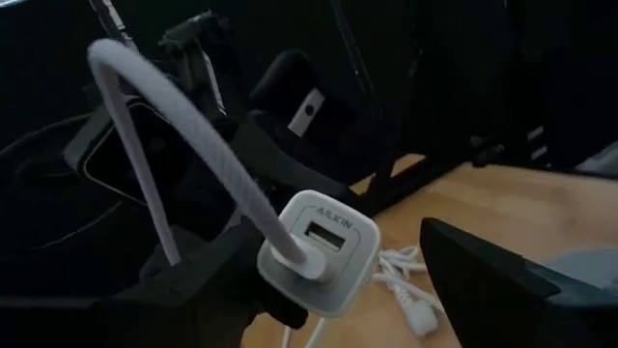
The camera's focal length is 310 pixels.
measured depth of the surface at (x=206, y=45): 379 mm.
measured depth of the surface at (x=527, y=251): 364 mm.
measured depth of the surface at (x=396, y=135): 625 mm.
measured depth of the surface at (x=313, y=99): 190 mm.
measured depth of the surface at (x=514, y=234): 400 mm.
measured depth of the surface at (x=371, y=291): 416 mm.
